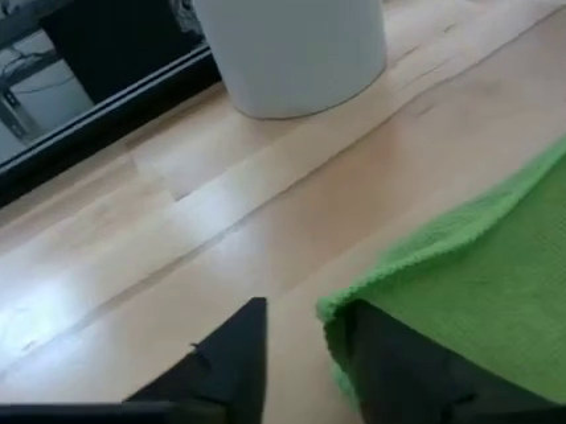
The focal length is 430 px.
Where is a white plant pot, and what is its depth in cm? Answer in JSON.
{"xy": [298, 48], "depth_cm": 21.1}
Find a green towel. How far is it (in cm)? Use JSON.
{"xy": [536, 279], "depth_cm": 12.9}
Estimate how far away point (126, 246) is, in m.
0.212
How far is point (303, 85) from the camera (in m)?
0.225
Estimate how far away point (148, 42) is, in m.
2.248
